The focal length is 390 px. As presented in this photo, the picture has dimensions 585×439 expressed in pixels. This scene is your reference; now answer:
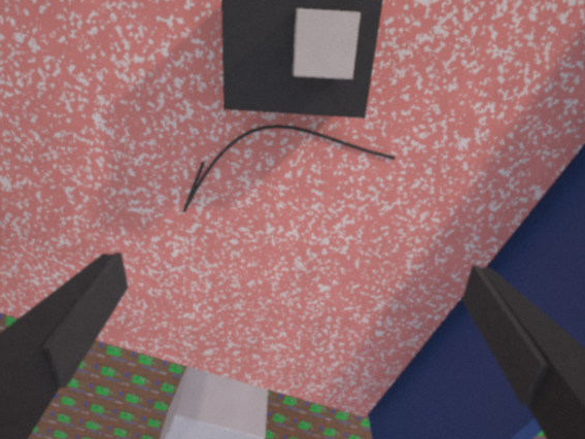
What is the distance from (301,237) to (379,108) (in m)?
0.173

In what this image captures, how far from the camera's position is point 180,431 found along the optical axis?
5.143ft

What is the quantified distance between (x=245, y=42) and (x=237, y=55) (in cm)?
1.1

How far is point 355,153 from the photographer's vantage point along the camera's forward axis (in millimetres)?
431

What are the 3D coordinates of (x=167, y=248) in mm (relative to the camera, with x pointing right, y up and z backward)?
(-156, -37, -487)

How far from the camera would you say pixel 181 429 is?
5.123ft

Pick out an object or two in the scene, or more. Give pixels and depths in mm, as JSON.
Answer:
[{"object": "block", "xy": [325, 43], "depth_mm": 268}, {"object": "box", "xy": [271, 53], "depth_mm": 309}]

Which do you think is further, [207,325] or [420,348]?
[420,348]

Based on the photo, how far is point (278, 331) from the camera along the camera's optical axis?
0.551 metres

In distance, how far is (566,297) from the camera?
397mm

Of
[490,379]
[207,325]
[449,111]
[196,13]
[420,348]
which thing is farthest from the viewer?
[420,348]

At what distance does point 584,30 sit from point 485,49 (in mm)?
91

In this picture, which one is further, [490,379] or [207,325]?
[207,325]

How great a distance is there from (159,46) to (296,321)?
0.371m

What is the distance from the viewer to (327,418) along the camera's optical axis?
2.074 m

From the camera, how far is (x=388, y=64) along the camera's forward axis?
390mm

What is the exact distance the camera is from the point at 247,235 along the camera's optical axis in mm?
479

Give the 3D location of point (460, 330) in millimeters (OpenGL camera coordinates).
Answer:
(224, -147, -523)
